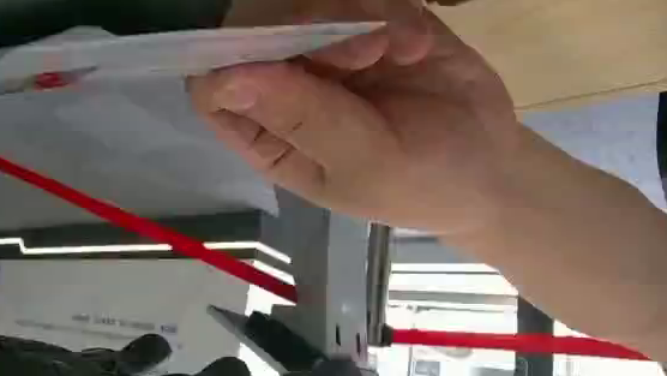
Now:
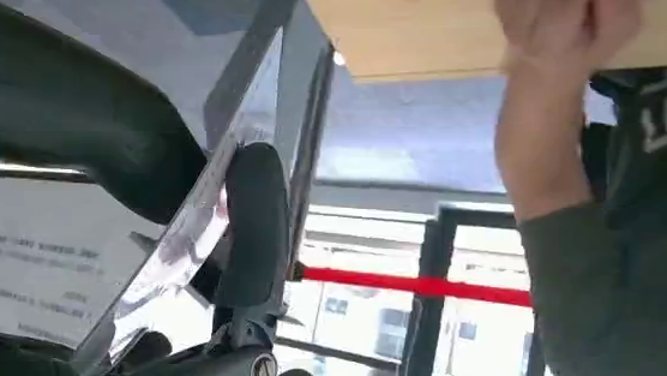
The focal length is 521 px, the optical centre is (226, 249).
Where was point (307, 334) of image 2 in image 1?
out of view
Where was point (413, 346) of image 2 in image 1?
out of view
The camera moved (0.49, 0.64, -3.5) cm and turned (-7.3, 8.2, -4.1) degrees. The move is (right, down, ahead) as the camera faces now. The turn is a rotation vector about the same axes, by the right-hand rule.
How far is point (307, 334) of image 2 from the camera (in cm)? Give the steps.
In image 1: out of view, so can't triangulate
Estimated depth ≈ 369.2 cm
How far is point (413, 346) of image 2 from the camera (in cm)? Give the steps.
In image 1: out of view, so can't triangulate
Estimated depth ≈ 322.1 cm
